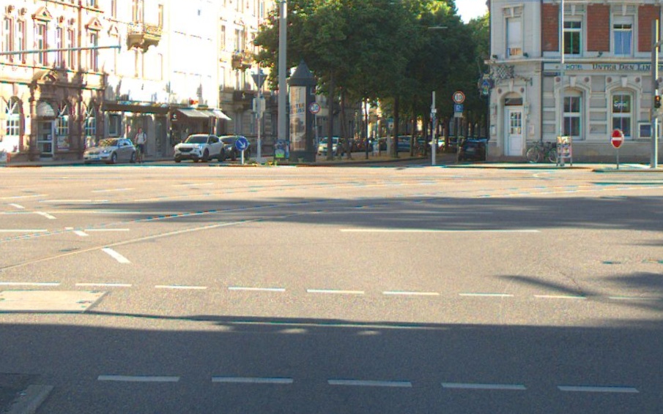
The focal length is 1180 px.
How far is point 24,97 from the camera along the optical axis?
65.7 metres

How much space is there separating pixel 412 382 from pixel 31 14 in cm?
6262

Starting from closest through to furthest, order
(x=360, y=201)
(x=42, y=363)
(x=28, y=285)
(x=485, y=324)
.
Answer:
(x=42, y=363), (x=485, y=324), (x=28, y=285), (x=360, y=201)

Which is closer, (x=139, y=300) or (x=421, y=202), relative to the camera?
(x=139, y=300)

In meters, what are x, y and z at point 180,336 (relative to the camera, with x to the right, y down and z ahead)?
(-1.06, 0.87, 8.39)

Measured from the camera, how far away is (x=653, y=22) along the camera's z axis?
174 feet

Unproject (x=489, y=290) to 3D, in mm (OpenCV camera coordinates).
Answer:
(1456, 733, 11098)

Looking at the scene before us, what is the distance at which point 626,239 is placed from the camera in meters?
16.1

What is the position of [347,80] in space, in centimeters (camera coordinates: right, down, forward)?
(99, -762, 7418)

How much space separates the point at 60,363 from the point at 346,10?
203ft

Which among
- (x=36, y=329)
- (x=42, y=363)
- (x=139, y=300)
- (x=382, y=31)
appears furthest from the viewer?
(x=382, y=31)

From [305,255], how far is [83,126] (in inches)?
2419

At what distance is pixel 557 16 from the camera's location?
57.8 meters

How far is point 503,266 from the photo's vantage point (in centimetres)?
1291

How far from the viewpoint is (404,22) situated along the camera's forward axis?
229ft

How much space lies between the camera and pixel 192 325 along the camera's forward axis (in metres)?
8.85

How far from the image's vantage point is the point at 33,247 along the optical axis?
13.7 meters

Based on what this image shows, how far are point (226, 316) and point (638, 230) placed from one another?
967cm

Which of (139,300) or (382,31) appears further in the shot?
(382,31)

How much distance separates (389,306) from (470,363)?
2.24m

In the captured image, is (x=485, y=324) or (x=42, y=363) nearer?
(x=42, y=363)

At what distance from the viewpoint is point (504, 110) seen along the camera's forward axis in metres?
59.8

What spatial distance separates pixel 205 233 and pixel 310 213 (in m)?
3.94
